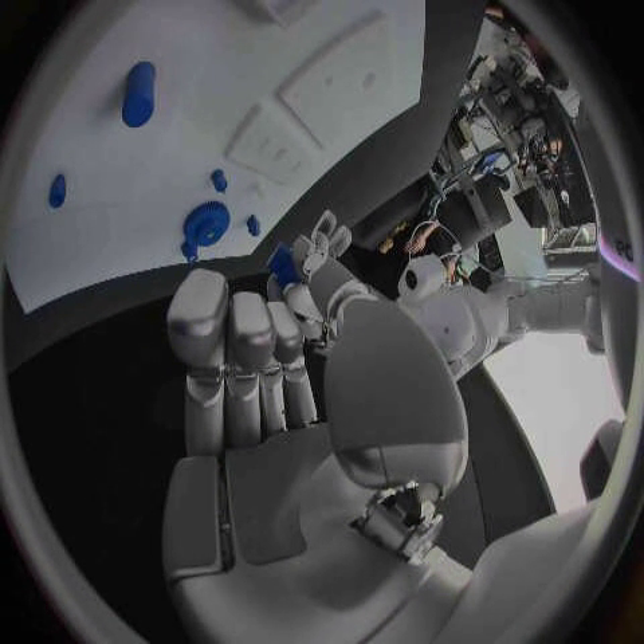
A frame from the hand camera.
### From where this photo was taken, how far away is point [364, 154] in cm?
From the look of it, point [364, 154] is 26 cm from the camera.

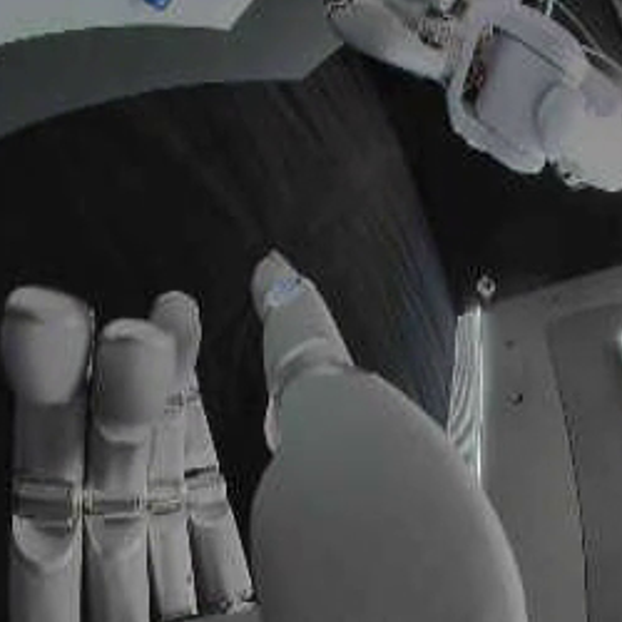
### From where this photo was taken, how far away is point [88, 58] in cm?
From the look of it, point [88, 58] is 25 cm from the camera.

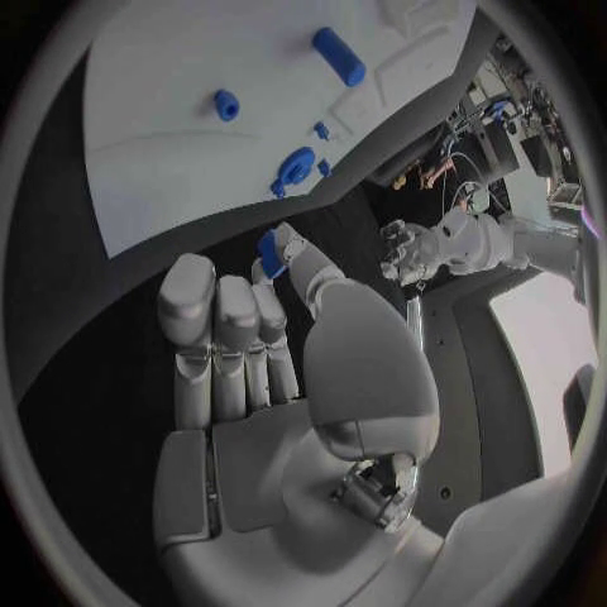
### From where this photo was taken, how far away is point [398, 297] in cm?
From the look of it, point [398, 297] is 235 cm from the camera.

